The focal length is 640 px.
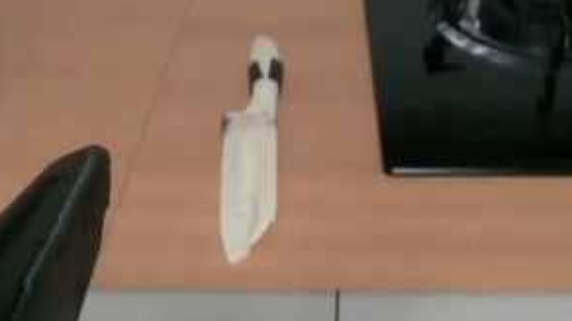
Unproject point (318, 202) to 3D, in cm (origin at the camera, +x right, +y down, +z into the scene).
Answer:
(2.4, 3.0, 46.0)

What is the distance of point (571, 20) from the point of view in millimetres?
614

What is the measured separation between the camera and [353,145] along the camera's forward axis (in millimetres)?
507

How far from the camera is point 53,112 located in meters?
0.550

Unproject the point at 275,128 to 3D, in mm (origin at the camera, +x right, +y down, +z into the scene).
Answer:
(-8, -25, 507)

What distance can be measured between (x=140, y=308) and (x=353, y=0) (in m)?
0.415

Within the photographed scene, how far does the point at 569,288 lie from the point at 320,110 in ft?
0.785

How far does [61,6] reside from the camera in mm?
692

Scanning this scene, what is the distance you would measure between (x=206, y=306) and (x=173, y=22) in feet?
1.114

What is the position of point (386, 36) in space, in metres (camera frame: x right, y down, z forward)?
(0.099, -0.121, 0.627)

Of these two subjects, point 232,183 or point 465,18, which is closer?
point 232,183

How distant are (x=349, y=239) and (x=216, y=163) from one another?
0.411 feet

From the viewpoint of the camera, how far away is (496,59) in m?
0.593

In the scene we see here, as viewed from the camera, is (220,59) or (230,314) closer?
(230,314)

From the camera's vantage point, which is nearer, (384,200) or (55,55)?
(384,200)

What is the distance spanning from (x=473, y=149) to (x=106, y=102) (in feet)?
1.014

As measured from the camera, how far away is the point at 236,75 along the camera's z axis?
588mm

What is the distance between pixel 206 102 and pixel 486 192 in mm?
245

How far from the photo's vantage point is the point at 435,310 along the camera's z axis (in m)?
0.439

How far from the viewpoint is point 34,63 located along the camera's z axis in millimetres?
608

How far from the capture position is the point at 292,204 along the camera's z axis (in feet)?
1.504
